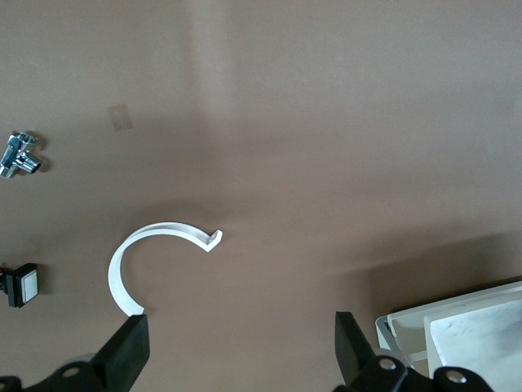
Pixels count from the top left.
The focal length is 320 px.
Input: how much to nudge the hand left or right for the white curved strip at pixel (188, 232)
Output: About 9.2 centimetres left, I think.
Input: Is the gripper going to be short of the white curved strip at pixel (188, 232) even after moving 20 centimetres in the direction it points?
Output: yes
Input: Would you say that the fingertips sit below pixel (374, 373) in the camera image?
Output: No.
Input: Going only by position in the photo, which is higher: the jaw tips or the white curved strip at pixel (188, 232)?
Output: In the photo, the white curved strip at pixel (188, 232) appears higher than the jaw tips.
